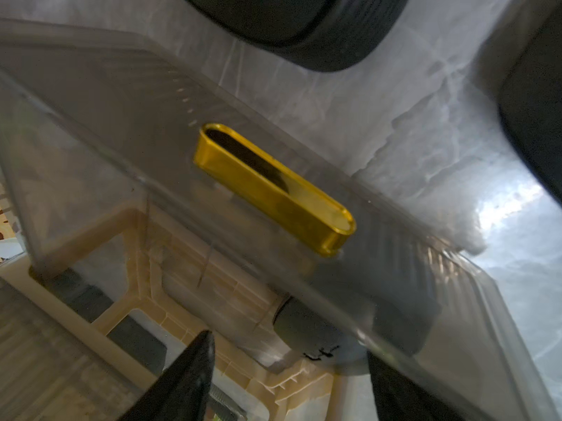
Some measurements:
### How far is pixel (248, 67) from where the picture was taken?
10.7 cm.

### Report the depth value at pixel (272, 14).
6.8 cm.

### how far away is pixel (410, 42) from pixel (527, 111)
4.0 cm.

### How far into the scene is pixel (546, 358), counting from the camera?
11.3 cm.

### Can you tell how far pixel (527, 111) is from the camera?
6.3 cm.

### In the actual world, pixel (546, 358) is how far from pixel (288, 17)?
18.2 cm.

